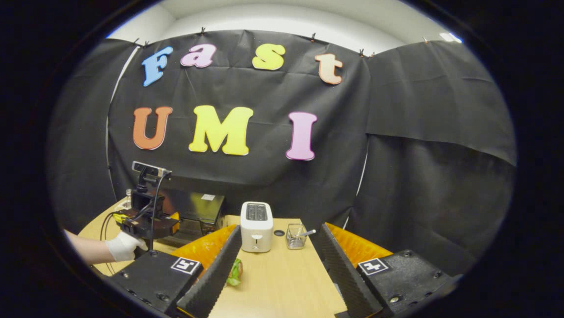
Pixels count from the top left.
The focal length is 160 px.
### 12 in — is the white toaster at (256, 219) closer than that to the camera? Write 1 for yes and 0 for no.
0

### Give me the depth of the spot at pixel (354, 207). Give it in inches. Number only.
35.0

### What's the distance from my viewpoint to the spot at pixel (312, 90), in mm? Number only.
863

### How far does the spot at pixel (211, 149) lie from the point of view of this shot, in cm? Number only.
78.8

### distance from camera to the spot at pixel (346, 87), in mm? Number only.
869

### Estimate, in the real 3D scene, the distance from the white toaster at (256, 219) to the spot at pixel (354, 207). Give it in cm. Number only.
67.8

